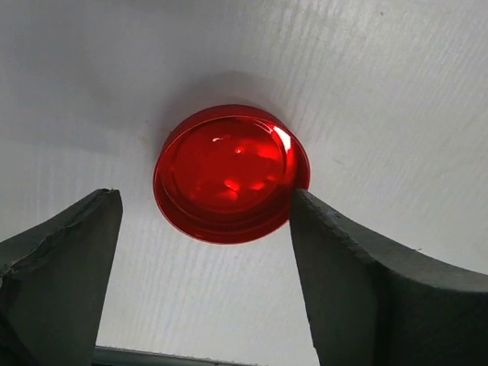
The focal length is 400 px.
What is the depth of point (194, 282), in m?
0.211
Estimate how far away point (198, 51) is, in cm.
15.3
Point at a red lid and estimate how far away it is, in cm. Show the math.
Pixel: (232, 167)
Endpoints: (192, 235), (268, 113)
Size in the image = √((268 - 192)² + (235 - 113)²) = 144 px
Real size ≈ 6.5 cm
Depth = focal length × real size / size in the image = 400 × 6.5 / 144 = 18.1 cm
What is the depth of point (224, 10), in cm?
14.7
